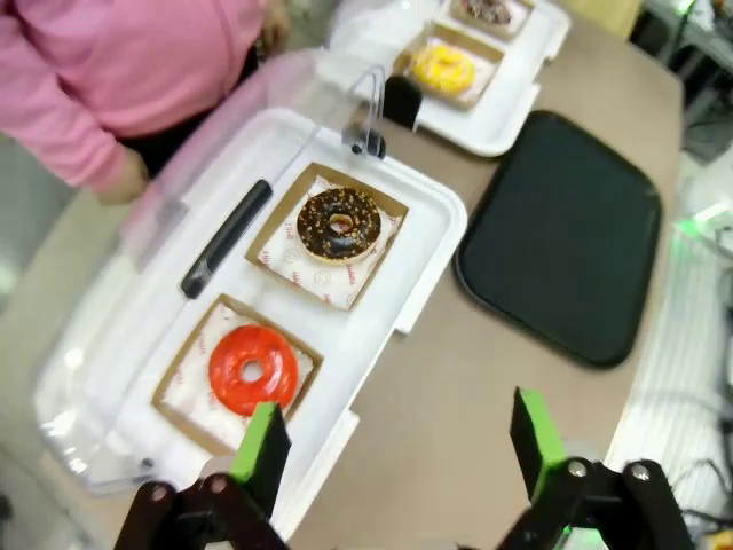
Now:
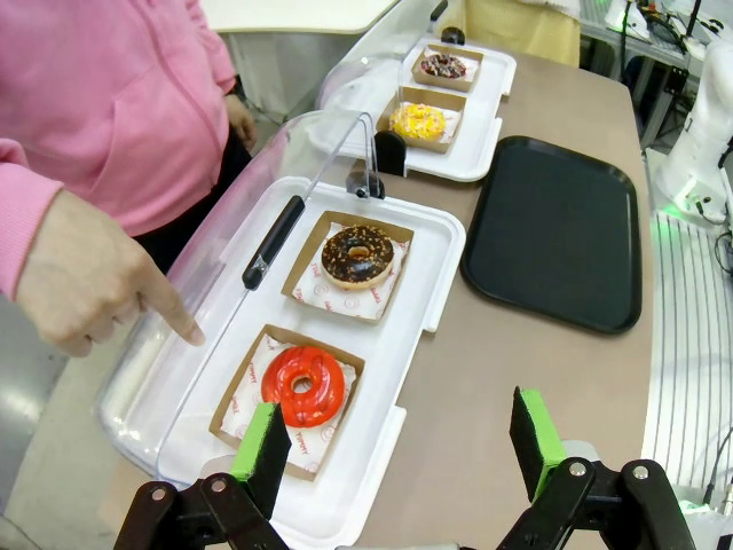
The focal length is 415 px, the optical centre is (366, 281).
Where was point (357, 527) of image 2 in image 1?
[288, 529]
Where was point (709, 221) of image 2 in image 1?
[722, 251]
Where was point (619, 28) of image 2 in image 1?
[682, 11]
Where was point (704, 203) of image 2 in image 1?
[723, 231]
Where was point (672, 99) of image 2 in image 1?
[715, 99]
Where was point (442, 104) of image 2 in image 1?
[476, 52]
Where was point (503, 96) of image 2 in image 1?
[546, 60]
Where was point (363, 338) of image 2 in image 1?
[328, 324]
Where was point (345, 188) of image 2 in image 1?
[340, 136]
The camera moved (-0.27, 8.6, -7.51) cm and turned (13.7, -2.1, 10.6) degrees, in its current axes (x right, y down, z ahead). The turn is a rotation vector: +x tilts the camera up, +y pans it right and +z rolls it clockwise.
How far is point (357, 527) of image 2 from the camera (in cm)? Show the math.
Match in image 1: (288, 529)
Lens distortion: too large to triangulate
Depth ≈ 36.1 cm
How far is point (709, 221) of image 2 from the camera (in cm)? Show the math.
Match in image 1: (722, 251)
Lens distortion: too large to triangulate
Depth ≈ 72.5 cm
